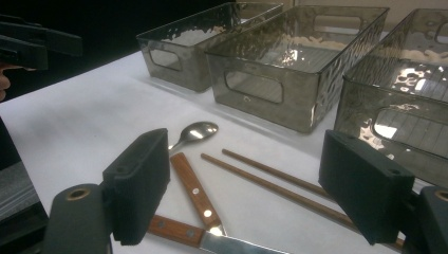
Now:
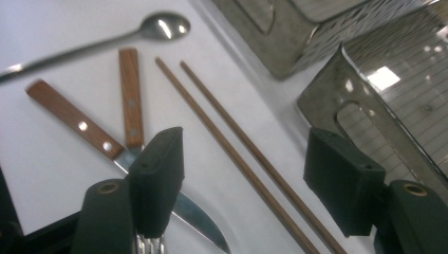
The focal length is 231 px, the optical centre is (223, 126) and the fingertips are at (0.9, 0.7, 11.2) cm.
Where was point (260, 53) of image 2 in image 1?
[281, 121]
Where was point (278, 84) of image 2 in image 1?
[308, 136]
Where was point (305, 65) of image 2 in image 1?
[322, 114]
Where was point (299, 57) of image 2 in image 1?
[315, 108]
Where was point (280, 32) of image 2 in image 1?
[292, 94]
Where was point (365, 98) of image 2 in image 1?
[390, 99]
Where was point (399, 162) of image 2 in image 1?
out of view
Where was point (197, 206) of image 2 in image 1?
out of view
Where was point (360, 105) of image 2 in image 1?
[390, 106]
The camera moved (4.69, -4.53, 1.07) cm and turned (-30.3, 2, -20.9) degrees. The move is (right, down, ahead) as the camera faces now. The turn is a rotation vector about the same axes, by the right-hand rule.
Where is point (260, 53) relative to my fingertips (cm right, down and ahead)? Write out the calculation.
Same point in image 1: (281, 121)
Lens distortion: small
Without the rotation = (281, 121) rotated by (30.3, -2, 20.9) degrees = (302, 13)
Parallax in x = 302 - 260 = 42 px
Pixels from centre = 302 - 223 = 79 px
Depth = (focal length * move right - pixels from centre * move ahead) / parallax = (231 * 4.69 - 79 * 1.07) / 42 = (1083.39 - 84.53) / 42 = 998.86 / 42 = 23.8 cm
Right of the camera = (x - centre x) * depth / focal length = (260 - 223) * 23.8 / 231 = 3.8 cm
Down from the camera = (y - centre y) * depth / focal length = (53 - 126) * 23.8 / 231 = -7.5 cm
Offset = (right, down, depth) - fingertips = (3.8, -7.5, 23.8) - (0.9, 0.7, 11.2) = (2.9, -8.2, 12.6) cm
Would the fingertips close on that exact spot? no
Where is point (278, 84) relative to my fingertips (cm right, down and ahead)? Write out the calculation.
Same point in image 1: (308, 136)
Lens distortion: small
Without the rotation = (308, 136) rotated by (30.3, -2, 20.9) degrees = (320, 41)
Parallax in y = 41 - 84 = -43 px
Pixels from centre = 41 - 126 = -85 px
Depth = (focal length * move down - pixels from centre * move ahead) / parallax = (231 * (-4.53) - (-85) * 1.07) / (-43) = (-1046.43 - (-90.95)) / (-43) = -955.48 / (-43) = 22.2 cm
Right of the camera = (x - centre x) * depth / focal length = (278 - 223) * 22.2 / 231 = 5.3 cm
Down from the camera = (y - centre y) * depth / focal length = (84 - 126) * 22.2 / 231 = -4.0 cm
Offset = (right, down, depth) - fingertips = (5.3, -4.0, 22.2) - (0.9, 0.7, 11.2) = (4.4, -4.7, 11.0) cm
Would the fingertips close on that exact spot? no
